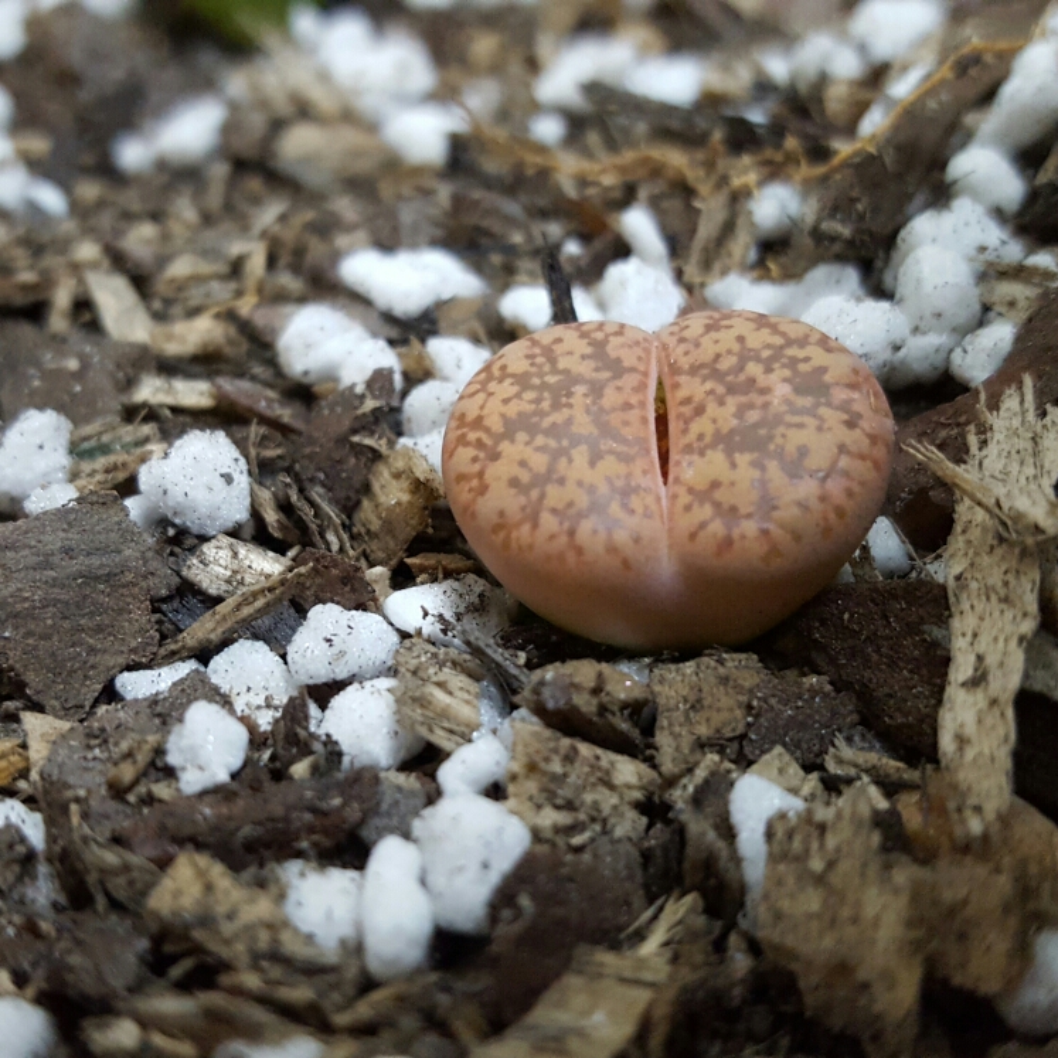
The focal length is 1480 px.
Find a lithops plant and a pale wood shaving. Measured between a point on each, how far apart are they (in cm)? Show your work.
Lithops plant: at (669, 473), depth ≈ 6.4 cm
Pale wood shaving: at (232, 615), depth ≈ 7.1 cm
Gap across the image ≈ 2.1 cm
Depth gap = 7.1 − 6.4 = 0.7 cm
Straight-line distance = √(gap across the image² + depth gap²) = √(2.1² + 0.7²) = 2.2 cm
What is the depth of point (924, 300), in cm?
7.8
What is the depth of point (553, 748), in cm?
6.2
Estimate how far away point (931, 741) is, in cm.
6.4
